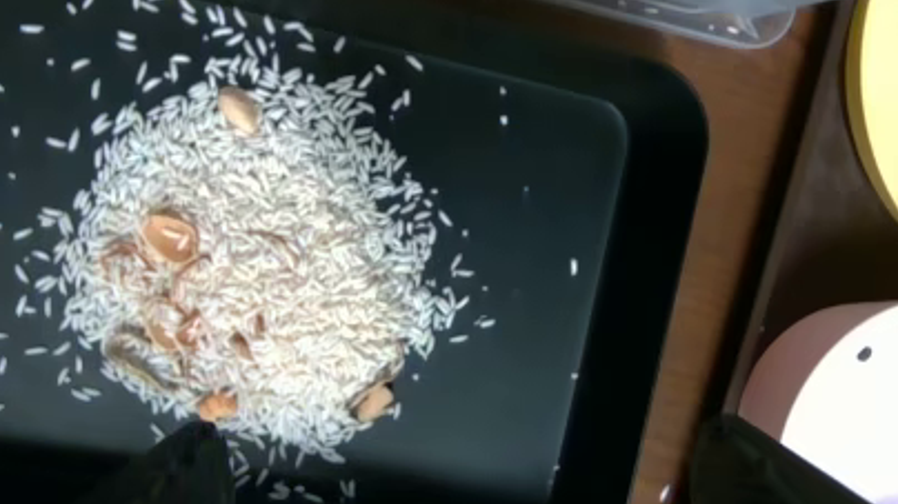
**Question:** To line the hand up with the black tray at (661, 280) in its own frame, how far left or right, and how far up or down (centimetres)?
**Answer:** Go 7.2 cm right and 6.3 cm down.

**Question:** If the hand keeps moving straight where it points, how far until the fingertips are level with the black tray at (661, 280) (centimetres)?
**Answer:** Around 14.2 cm to go.

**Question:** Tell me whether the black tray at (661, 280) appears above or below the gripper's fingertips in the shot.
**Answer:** The black tray at (661, 280) appears above the gripper's fingertips in the shot.

